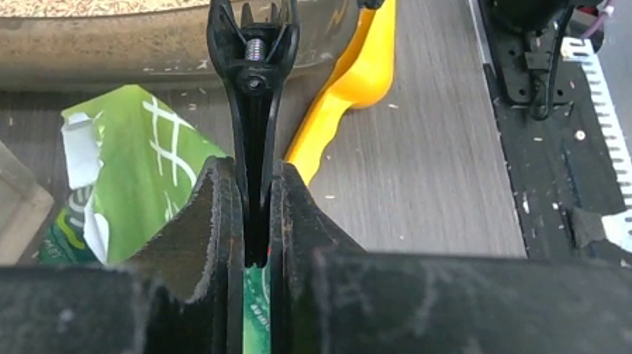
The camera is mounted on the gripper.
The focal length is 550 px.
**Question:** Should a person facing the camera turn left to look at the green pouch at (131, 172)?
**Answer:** No

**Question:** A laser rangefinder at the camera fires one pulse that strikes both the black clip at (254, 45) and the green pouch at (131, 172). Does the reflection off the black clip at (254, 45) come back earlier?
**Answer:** Yes

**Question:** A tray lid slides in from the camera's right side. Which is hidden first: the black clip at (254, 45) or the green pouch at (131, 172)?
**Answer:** The black clip

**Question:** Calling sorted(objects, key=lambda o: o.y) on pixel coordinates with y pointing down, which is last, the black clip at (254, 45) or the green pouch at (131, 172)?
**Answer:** The green pouch

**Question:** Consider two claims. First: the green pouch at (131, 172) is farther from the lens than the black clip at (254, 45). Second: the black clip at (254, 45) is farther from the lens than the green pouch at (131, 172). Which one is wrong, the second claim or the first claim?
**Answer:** The second claim

